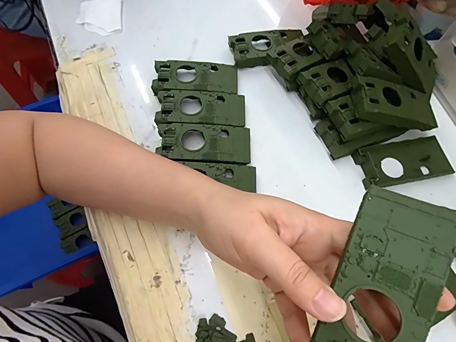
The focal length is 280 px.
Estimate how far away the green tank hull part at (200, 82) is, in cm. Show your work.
Endpoints: (152, 82), (237, 80)
Physical size ≈ 10.8 cm
Apparent size = √((237 - 152)² + (82 - 80)²) = 85 px
Depth = focal length · physical size / apparent size = 280 · 10.8 / 85 = 35.6 cm
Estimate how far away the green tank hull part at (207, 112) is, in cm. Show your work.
Endpoints: (155, 112), (245, 115)
Physical size ≈ 10.8 cm
Apparent size = √((245 - 155)² + (115 - 112)²) = 90 px
Depth = focal length · physical size / apparent size = 280 · 10.8 / 90 = 33.6 cm
